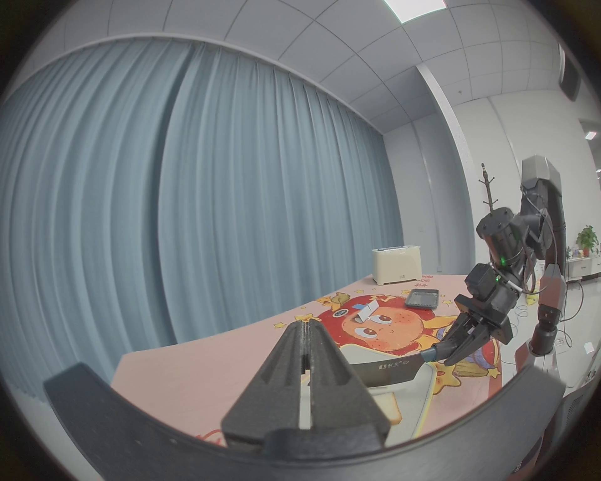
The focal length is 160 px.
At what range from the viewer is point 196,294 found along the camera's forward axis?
30.16 inches

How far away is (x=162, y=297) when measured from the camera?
25.52 inches

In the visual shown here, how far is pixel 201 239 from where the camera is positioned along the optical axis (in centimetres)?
80.7

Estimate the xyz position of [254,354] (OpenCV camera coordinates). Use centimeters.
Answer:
(-10.2, 26.1, 31.1)

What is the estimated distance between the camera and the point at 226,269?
90.7cm

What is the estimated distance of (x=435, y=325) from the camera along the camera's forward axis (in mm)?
304

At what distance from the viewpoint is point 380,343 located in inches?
11.86

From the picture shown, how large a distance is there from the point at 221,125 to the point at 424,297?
1.440 m

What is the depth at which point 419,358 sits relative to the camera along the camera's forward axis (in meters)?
0.150

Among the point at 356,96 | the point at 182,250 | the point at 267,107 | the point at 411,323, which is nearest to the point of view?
the point at 411,323

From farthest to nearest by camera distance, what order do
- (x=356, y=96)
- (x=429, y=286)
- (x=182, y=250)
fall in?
(x=356, y=96) > (x=182, y=250) > (x=429, y=286)

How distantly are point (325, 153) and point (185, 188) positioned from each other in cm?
130.8

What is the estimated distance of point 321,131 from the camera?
1.558 m

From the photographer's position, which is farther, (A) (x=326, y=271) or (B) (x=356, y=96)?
(B) (x=356, y=96)

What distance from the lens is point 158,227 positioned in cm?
64.4

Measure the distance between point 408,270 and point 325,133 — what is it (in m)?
1.609

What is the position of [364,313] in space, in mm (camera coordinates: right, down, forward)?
(185, 218, 427)

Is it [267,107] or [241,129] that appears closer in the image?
[241,129]

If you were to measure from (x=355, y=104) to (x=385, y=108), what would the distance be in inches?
21.00

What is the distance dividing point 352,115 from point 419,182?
4.998 ft

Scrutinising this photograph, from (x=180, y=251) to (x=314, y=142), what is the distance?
1.463 m

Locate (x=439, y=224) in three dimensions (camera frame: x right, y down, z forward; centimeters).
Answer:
(216.3, -20.8, 208.1)

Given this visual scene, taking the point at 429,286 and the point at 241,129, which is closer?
the point at 429,286
